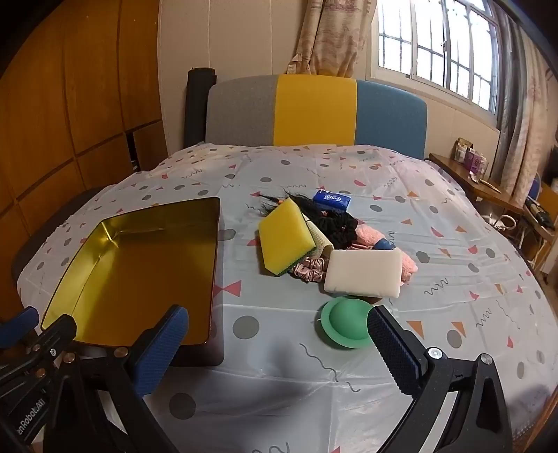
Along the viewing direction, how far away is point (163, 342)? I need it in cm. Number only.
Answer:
7.7
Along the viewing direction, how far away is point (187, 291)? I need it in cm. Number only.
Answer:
26.9
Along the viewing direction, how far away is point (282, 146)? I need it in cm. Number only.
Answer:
91.0
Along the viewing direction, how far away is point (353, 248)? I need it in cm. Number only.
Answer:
33.3
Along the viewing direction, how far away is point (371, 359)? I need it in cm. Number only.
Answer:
19.7
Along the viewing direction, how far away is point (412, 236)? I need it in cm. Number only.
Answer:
37.2
